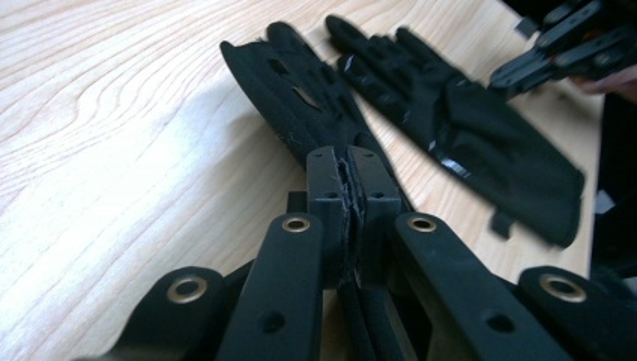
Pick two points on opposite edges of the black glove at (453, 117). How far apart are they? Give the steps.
Real size ≈ 19.4 cm
Endpoints: (372, 36), (573, 237)
Apparent size = √((573 - 372)² + (237 - 36)²) = 284 px
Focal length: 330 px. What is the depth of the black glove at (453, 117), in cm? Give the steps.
Depth = focal length × real size / apparent size = 330 × 19.4 / 284 = 22.5 cm
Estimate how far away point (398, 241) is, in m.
0.073
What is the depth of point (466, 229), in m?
0.199
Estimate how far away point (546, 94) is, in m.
0.323
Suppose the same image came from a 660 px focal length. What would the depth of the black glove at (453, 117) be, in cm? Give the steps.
Depth = focal length × real size / apparent size = 660 × 19.4 / 284 = 45.1 cm
